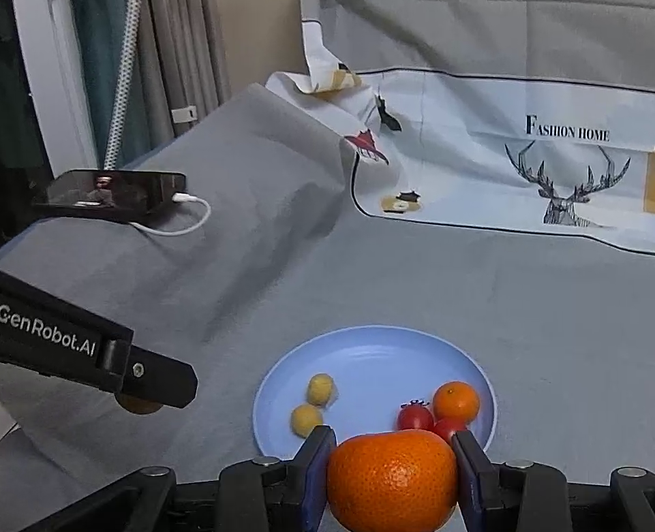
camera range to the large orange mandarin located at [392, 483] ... 0.105 m
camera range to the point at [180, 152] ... 0.535 m
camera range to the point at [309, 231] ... 0.620 m
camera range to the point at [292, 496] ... 0.091 m
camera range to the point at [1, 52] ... 1.136 m
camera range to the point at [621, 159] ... 0.635 m
